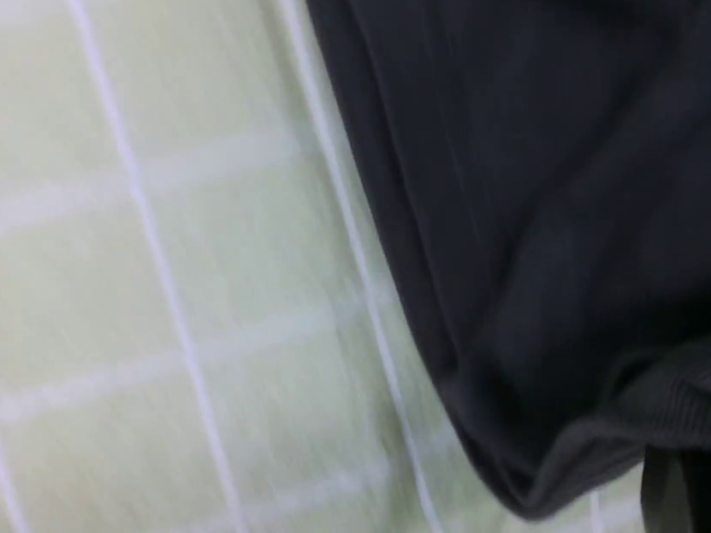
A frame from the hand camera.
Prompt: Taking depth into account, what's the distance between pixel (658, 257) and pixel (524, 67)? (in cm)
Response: 5.9 centimetres

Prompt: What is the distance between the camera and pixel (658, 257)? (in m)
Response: 0.191 metres

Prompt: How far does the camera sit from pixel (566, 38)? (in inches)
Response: 7.4 inches

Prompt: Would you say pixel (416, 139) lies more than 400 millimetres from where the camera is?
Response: No

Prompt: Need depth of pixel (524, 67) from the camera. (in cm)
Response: 18.7 centimetres

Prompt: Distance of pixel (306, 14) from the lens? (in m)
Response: 0.189 metres

